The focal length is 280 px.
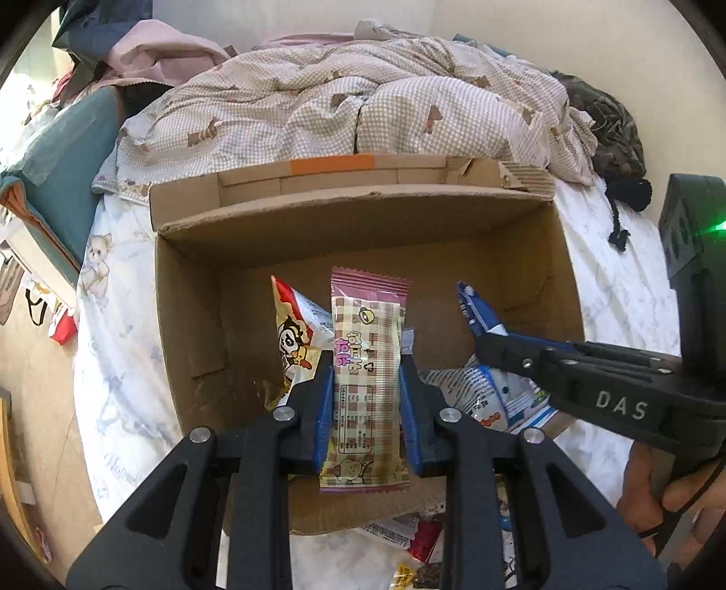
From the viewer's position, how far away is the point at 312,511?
0.431 ft

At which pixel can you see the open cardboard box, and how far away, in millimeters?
(191, 318), 149 millimeters

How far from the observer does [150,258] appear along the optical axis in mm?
292

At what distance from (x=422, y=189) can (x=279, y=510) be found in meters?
0.161

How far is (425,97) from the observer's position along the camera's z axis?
338 millimetres

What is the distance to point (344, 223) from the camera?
175mm

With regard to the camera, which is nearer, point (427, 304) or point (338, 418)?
point (338, 418)

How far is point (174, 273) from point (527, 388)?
24.6 cm

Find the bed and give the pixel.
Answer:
[118, 345]

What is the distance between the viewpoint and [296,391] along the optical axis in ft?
0.301

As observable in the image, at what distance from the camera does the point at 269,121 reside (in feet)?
1.359

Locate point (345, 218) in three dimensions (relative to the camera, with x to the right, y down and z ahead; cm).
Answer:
(-1.2, -4.4, 16.6)

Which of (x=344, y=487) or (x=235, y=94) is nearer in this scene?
(x=344, y=487)

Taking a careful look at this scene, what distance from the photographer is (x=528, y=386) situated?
0.174m

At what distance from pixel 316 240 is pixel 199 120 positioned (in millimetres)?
434

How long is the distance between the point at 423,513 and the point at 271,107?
609 millimetres

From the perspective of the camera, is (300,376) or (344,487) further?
(300,376)

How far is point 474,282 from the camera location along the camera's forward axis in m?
0.265

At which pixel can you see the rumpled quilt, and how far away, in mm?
[363, 100], 372 mm

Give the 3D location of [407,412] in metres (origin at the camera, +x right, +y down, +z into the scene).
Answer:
(0.014, 0.039, 0.084)
